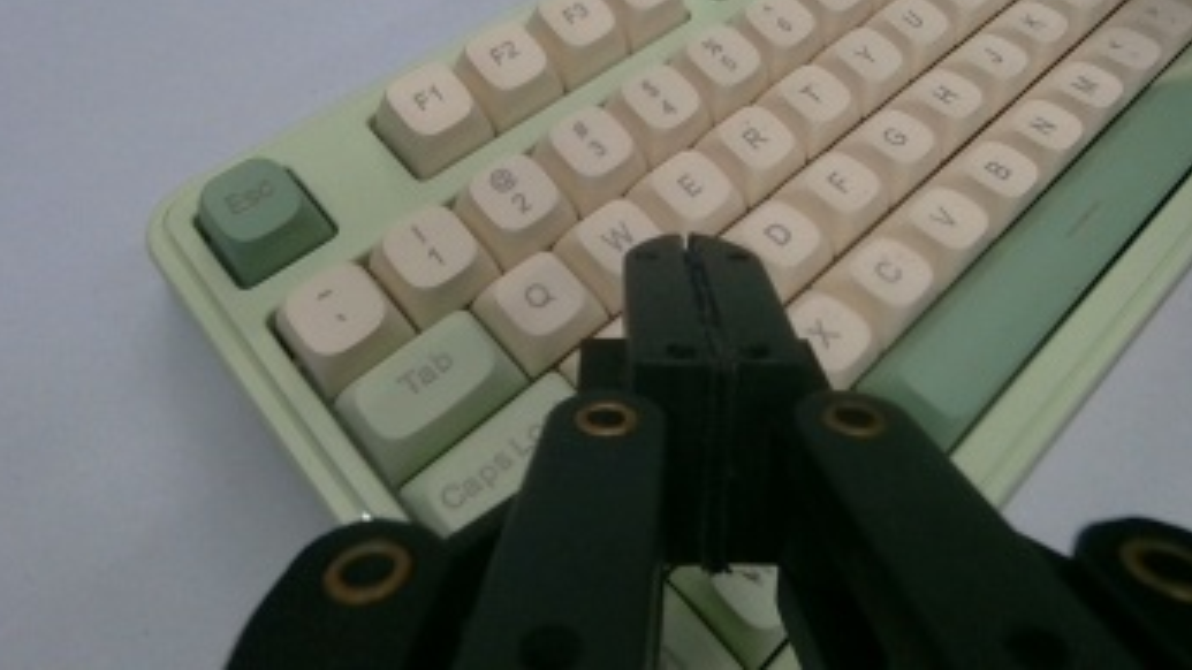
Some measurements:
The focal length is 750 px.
Q1. Can you estimate how wide the green Esc key actually is? Answer in millimeters. Just the number.
A1. 19

Q2. How far off is the keyboard from whoever took this picture? Answer in millimeters. Just the number.
A2. 168

Q3. Give the depth of the green Esc key relative to the camera. Answer in millimeters. Just the number.
A3. 131

